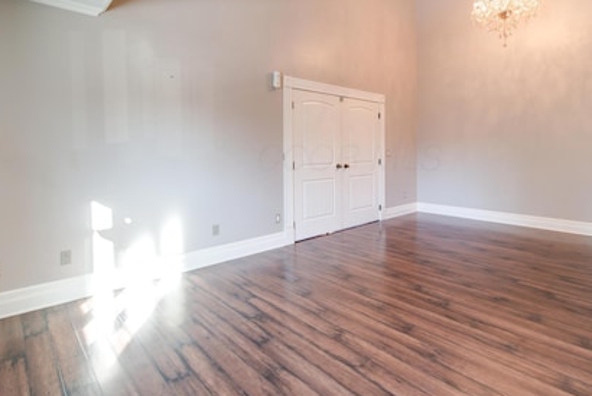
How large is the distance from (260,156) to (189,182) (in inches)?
34.4

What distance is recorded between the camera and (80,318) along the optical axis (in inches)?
119

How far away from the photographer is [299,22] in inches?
171

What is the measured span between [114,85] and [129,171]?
2.59ft

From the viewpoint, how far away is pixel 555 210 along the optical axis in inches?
179

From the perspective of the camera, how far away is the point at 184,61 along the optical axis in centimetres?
357

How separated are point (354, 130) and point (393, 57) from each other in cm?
174

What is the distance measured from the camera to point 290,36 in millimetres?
4281

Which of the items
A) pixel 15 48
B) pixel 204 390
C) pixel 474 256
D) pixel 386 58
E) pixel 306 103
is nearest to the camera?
pixel 204 390

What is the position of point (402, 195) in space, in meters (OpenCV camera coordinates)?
(2.04, -0.06, 6.16)

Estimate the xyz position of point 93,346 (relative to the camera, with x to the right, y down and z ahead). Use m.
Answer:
(-1.28, 0.93, 2.61)

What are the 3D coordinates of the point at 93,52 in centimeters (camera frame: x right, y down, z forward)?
(-174, -130, 316)

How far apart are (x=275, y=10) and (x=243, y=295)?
10.9ft

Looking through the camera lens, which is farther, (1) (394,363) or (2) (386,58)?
(2) (386,58)

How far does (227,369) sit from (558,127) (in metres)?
5.14

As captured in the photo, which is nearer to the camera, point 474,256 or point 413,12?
point 474,256

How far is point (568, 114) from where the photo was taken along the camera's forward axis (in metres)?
4.21

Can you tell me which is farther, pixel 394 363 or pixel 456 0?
pixel 456 0

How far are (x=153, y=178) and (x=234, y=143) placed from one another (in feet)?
3.00

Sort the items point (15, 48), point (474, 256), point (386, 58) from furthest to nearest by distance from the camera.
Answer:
point (386, 58) > point (474, 256) > point (15, 48)

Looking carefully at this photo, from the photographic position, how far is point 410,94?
6053mm

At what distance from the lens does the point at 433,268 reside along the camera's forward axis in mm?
3464

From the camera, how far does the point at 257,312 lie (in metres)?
2.83
